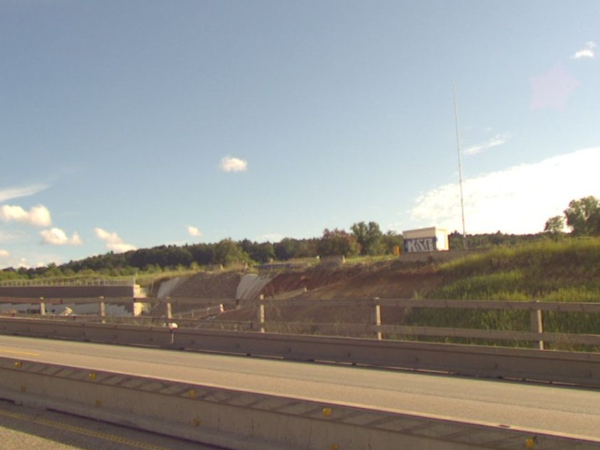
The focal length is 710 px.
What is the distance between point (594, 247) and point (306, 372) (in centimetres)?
4336

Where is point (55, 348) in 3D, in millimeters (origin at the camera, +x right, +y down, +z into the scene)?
(-5724, 2823, 16235)

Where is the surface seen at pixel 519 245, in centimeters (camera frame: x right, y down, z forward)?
(1653, 158, 5431)

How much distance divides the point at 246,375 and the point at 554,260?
4477 centimetres

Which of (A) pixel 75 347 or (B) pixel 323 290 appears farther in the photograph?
(B) pixel 323 290

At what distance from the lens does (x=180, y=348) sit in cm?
1664

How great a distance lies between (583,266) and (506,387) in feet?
136

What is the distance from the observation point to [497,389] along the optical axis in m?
10.3

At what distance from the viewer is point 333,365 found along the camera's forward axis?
1371 cm

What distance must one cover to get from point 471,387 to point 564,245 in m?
45.2

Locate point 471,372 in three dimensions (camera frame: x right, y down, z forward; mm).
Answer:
(2887, 2431, 11964)

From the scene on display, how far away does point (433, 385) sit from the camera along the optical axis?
10.6m

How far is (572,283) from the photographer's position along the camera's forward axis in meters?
47.3

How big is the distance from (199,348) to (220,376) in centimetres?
565

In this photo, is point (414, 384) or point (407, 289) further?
point (407, 289)

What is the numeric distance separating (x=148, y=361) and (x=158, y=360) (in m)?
0.34

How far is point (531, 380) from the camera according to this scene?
37.6 feet

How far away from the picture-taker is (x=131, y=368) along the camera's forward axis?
37.7 feet

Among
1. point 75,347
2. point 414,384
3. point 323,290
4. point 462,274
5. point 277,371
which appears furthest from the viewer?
point 323,290

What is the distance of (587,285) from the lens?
4600 centimetres

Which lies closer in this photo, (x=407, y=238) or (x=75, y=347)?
(x=75, y=347)

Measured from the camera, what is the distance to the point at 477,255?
59675 millimetres

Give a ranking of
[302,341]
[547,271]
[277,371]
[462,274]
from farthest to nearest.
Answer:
[462,274]
[547,271]
[302,341]
[277,371]
